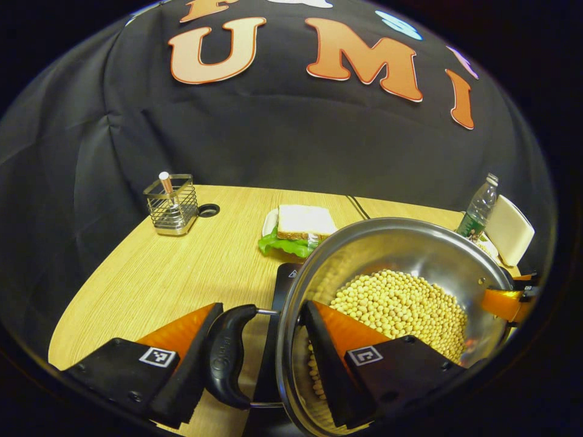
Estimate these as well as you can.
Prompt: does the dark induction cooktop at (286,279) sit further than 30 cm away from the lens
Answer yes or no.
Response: no

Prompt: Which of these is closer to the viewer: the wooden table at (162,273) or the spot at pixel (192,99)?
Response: wooden table at (162,273)

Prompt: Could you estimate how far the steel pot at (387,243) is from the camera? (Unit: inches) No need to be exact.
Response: 9

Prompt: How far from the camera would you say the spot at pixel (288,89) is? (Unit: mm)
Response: 362

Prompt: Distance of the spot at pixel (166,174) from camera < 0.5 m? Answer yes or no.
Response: yes

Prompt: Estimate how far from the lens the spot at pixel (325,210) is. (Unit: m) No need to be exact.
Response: 0.41

